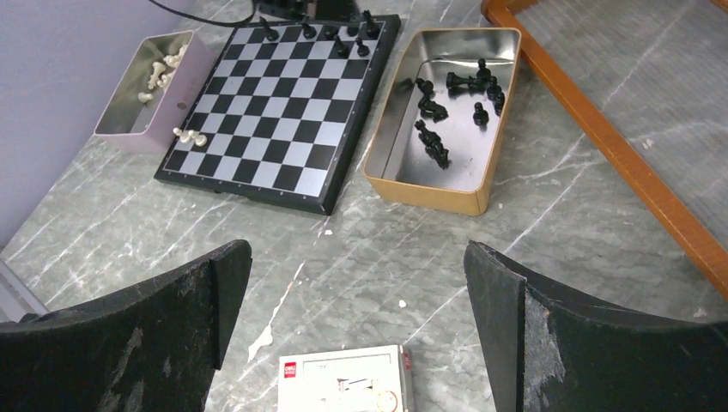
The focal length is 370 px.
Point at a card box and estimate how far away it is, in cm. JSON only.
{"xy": [343, 387], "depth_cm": 30.0}
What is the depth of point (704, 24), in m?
0.36
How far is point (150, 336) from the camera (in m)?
0.08
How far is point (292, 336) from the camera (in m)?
0.37
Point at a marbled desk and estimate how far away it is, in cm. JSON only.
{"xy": [532, 225], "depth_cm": 33.8}
